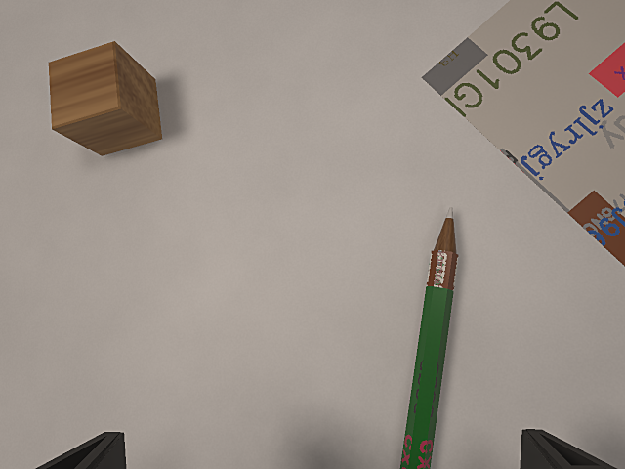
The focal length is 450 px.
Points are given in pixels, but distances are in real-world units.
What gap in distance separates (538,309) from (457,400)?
0.135 feet

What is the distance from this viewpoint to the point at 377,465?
0.150m

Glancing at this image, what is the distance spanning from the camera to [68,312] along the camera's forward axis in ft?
0.617

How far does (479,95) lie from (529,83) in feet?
0.061

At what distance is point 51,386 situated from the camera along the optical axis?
18.3cm

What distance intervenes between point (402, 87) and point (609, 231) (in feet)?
0.296

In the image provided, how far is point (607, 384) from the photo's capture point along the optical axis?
0.139 metres

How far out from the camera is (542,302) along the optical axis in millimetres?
148

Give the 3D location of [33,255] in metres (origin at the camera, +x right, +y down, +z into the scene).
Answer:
(-0.121, 0.009, 0.197)

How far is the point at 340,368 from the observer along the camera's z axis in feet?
0.522

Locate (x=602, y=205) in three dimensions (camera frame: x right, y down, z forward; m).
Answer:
(0.099, -0.010, 0.150)

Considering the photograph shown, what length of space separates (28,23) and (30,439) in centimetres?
19.2

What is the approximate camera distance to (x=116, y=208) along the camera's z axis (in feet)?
0.632

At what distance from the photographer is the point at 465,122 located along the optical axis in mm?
166

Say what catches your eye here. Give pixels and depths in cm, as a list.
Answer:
- pencil (431,351): 14.5 cm
- block (104,100): 16.9 cm
